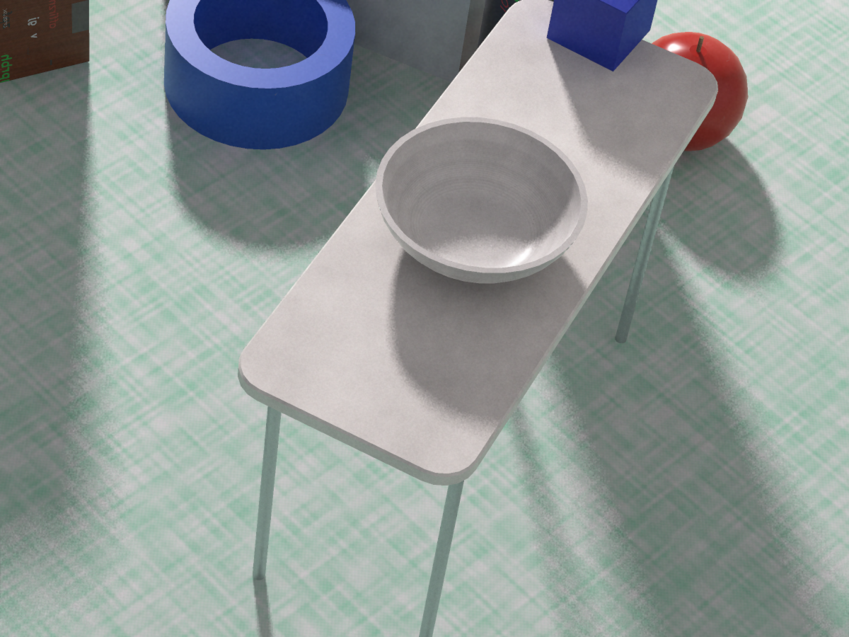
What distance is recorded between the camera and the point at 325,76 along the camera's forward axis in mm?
1274

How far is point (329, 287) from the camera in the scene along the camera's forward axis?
0.998 meters

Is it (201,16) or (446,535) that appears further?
(201,16)

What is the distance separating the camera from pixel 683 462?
1184 millimetres

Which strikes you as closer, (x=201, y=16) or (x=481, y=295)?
(x=481, y=295)

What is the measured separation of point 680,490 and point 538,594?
10.2cm

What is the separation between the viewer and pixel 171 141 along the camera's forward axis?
129.3 cm

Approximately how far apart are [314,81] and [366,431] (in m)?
0.369

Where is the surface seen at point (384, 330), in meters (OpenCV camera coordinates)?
(-0.017, 0.005, 0.985)

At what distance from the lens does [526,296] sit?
1.007 meters

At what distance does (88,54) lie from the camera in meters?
1.322

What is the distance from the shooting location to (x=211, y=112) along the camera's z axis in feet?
4.207

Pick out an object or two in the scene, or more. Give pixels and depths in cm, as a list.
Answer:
- bowl (480, 199): 103.7 cm

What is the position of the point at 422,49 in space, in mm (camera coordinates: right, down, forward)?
(-1, -158, 1341)

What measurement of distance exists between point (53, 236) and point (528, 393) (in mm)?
270

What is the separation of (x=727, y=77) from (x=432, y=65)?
0.175 metres

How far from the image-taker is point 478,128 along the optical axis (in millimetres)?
1036

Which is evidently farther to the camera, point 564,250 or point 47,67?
point 47,67
